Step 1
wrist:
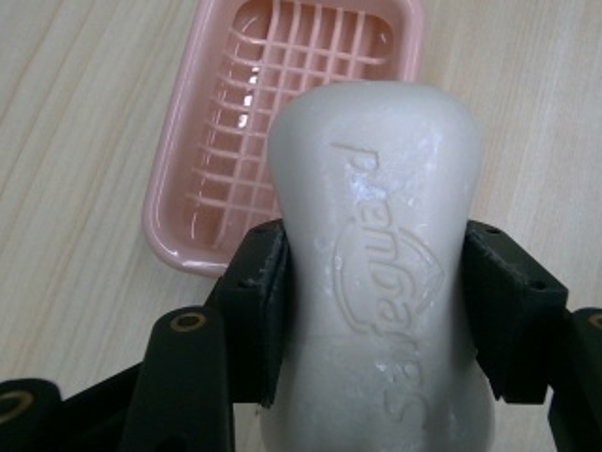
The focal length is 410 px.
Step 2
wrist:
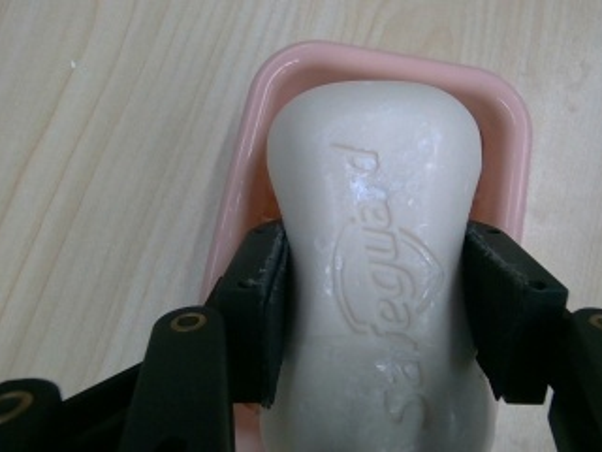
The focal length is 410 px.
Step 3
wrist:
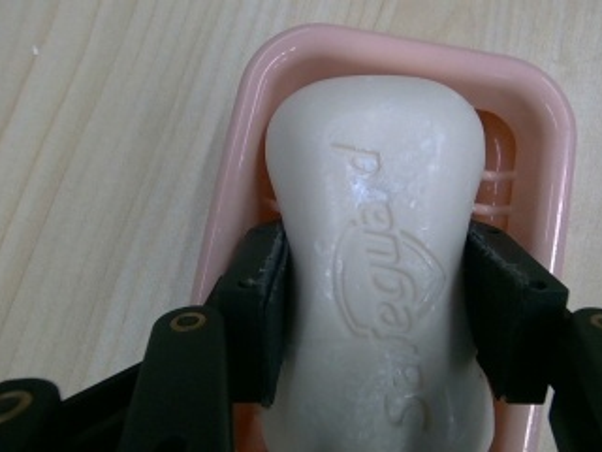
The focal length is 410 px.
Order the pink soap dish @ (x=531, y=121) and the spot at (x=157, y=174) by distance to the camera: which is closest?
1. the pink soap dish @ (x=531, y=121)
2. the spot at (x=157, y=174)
1
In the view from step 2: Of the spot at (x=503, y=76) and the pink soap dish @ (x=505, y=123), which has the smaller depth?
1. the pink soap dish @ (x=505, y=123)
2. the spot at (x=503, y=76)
1
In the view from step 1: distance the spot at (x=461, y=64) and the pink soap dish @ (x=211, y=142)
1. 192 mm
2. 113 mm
2
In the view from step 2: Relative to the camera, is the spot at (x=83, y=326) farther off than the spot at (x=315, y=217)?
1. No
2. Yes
2
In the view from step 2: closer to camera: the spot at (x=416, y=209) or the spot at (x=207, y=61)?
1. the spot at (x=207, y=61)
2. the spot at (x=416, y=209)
2
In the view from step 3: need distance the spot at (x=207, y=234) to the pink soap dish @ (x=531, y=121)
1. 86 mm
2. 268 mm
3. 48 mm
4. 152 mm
1
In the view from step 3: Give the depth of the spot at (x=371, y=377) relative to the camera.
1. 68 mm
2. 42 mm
1
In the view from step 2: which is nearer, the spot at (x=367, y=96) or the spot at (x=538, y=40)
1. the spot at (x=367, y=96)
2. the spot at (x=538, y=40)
1
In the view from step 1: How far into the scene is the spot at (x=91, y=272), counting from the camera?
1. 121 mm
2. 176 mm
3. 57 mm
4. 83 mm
2
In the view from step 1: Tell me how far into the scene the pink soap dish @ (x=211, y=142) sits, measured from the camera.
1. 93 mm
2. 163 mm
2
